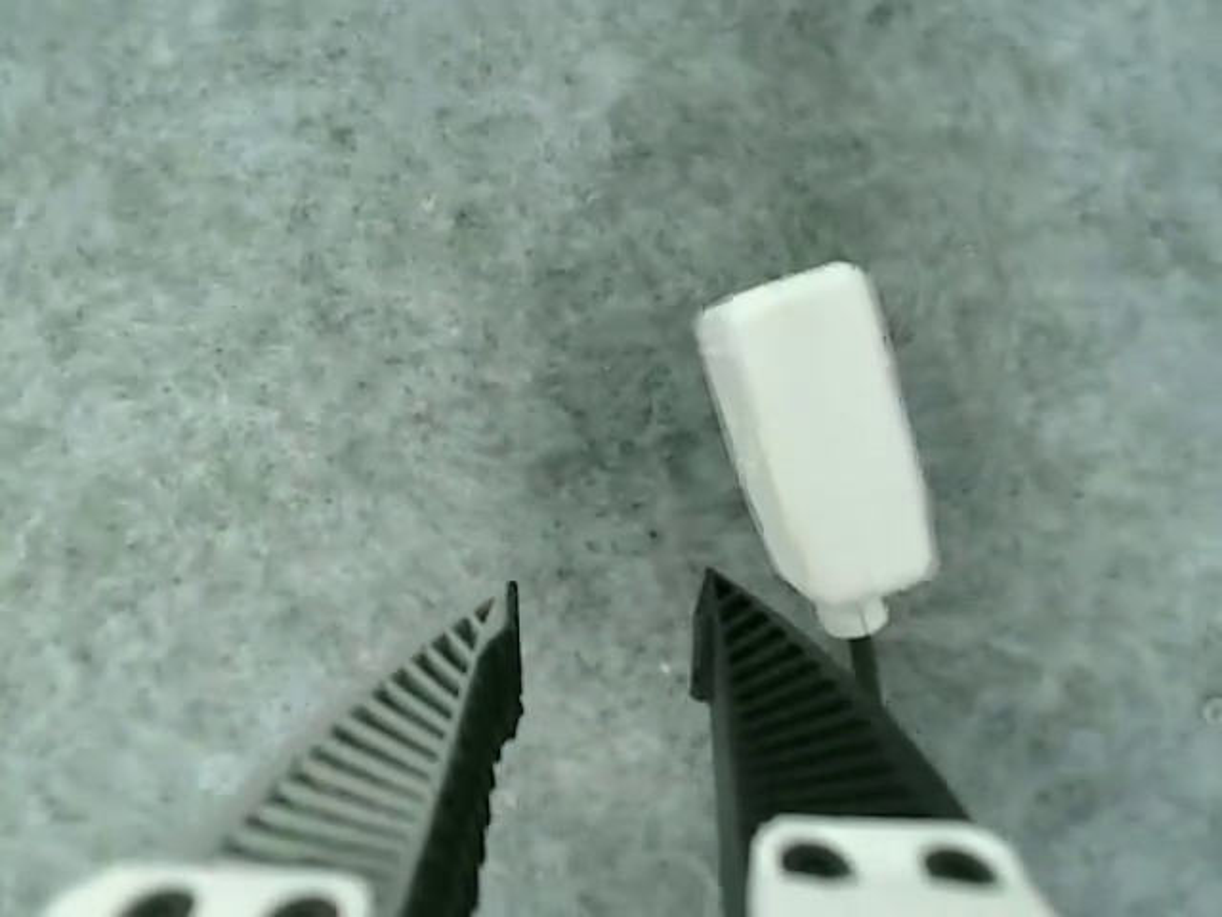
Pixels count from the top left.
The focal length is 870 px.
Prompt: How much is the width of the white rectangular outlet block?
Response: 2.4 cm

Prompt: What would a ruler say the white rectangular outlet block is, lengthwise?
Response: 5.4 cm

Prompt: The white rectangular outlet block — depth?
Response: 11.7 cm

